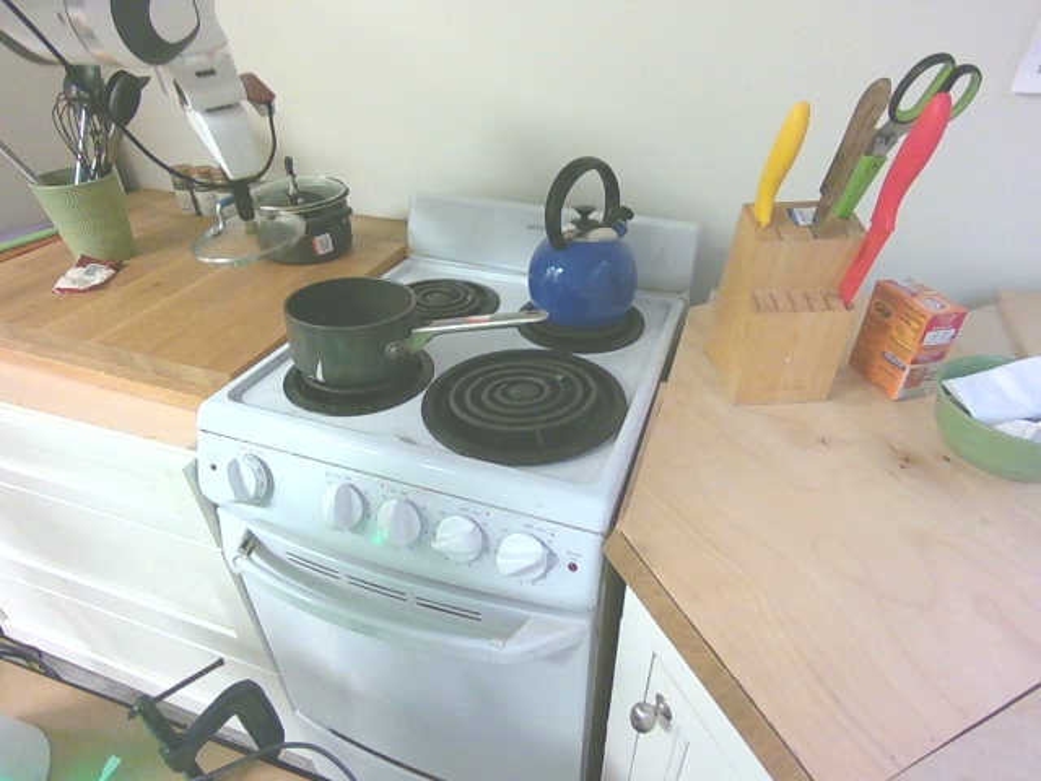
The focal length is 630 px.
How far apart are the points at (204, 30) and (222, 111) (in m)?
0.086
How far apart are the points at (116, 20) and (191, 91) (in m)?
0.101
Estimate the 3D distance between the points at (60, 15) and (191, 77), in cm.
12.3
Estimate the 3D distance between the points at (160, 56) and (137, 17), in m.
0.041
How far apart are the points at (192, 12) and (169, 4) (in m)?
0.033
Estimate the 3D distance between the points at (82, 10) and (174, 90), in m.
0.126
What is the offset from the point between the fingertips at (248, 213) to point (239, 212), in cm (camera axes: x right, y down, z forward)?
-0.4, 0.2, -1.6
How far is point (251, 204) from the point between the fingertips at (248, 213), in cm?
2.1
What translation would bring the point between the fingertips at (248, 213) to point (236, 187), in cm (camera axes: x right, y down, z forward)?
0.4, -2.2, -4.3
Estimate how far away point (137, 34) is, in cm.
59.7
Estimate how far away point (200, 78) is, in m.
0.691
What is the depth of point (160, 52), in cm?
62.3
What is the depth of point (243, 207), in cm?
85.2
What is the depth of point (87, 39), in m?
0.600
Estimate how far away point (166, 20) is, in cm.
61.5
